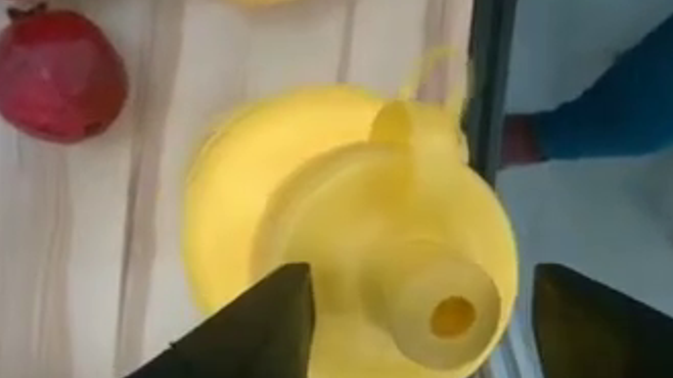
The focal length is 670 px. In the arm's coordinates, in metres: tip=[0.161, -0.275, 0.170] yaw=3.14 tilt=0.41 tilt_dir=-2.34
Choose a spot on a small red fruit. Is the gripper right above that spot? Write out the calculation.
Small red fruit: at (56, 74)
Spot straight below the gripper: (268, 199)
Gap right in the image ≈ -0.078 m
Gap up in the image ≈ 0.048 m
Image right, in the arm's axes = (cos(yaw), sin(yaw)) = (cos(3.14), sin(3.14)) = (-1.000, 0.002)
Image up, in the arm's axes = (-sin(yaw), cos(yaw)) = (-0.002, -1.000)
Move = gap right · image right + gap up · image up = -0.078 · (-1.000, 0.002) + 0.048 · (-0.002, -1.000) = (0.078, -0.048) m
Target = tip + move = (0.161, -0.275) + (0.078, -0.048) = (0.239, -0.323) m
Length of the move = √(0.078² + (-0.048)²) = 0.092 m
Lined up (within 0.02 m)? 0.092 ≥ 0.02, so no
